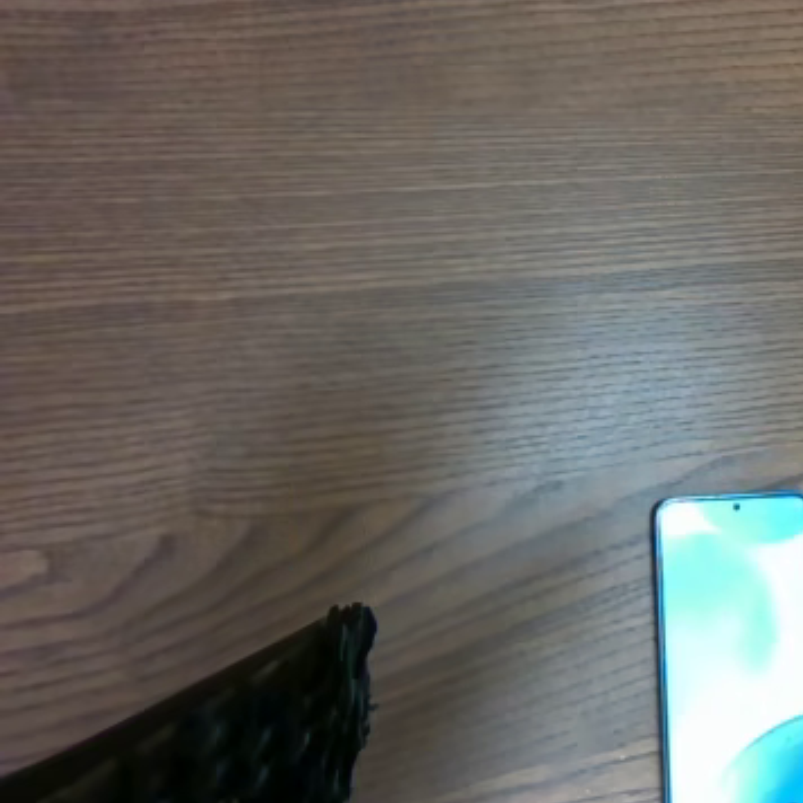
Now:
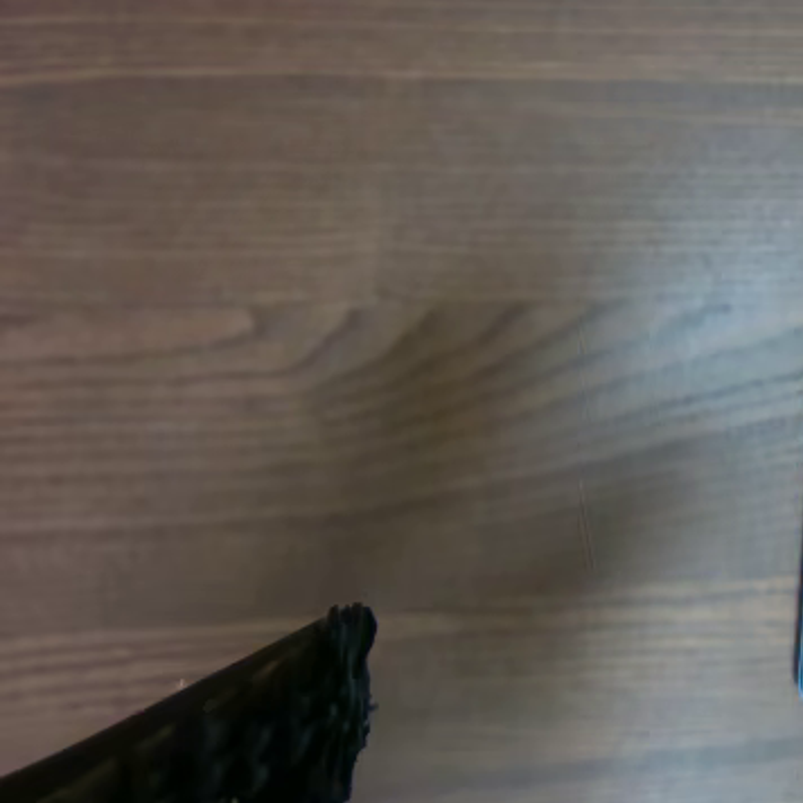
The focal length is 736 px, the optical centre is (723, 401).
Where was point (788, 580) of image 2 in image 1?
[647, 744]
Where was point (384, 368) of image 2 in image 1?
[203, 591]
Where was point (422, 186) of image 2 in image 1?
[238, 402]
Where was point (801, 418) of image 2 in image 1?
[642, 581]
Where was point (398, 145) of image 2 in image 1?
[210, 365]
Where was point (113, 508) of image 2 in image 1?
out of view
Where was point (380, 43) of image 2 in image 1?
[187, 269]
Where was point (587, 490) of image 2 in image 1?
[432, 686]
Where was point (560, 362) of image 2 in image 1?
[394, 559]
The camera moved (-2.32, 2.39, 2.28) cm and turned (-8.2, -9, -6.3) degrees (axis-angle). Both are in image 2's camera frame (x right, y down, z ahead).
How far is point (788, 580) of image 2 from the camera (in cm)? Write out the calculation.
Match in image 1: (647, 744)
Lens distortion: small
Without the rotation = (647, 744) rotated by (8.2, 9, 6.3) degrees = (734, 618)
Shift in x = 734 - 788 = -54 px
Pixels from centre = 734 - 723 = 11 px
Depth = (focal length · move right - pixels from centre · move ahead) / shift = (736 · (-2.32) - 11 · 2.28) / (-54) = (-1707.52 - 25.08) / (-54) = -1732.6 / (-54) = 32.1 cm
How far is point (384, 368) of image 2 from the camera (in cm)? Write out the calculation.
Match in image 1: (203, 591)
Lens distortion: small
Without the rotation = (203, 591) rotated by (8.2, 9, 6.3) degrees = (358, 425)
Shift in y = 425 - 368 = 57 px
Pixels from centre = 425 - 401 = 24 px
Depth = (focal length · move down - pixels from centre · move ahead) / shift = (736 · 2.39 - 24 · 2.28) / 57 = (1759.04 - 54.72) / 57 = 1704.32 / 57 = 29.9 cm
